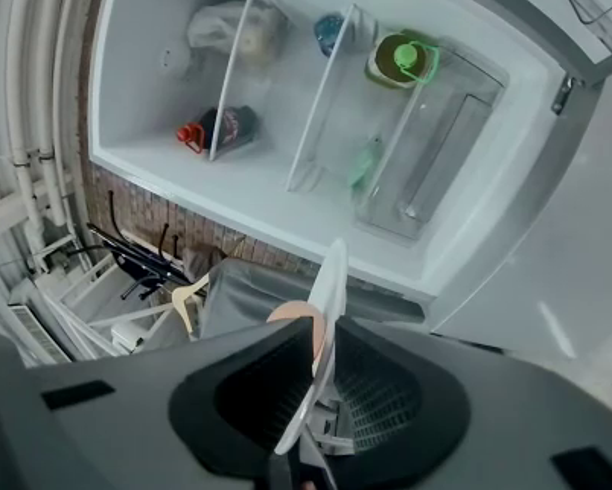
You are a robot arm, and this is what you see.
the spot at pixel (539, 221) camera depth: 21.7 cm
the pale bag located at (226, 26) range from camera: 39.4 cm
closest to lens, the spot at pixel (474, 50) or the spot at pixel (137, 198): The spot at pixel (474, 50)
depth of the spot at pixel (117, 152): 40.7 cm
the spot at pixel (198, 40) depth value: 41.7 cm
the spot at pixel (504, 128) depth from viewpoint: 25.4 cm
range to the spot at pixel (308, 101): 62.5 cm
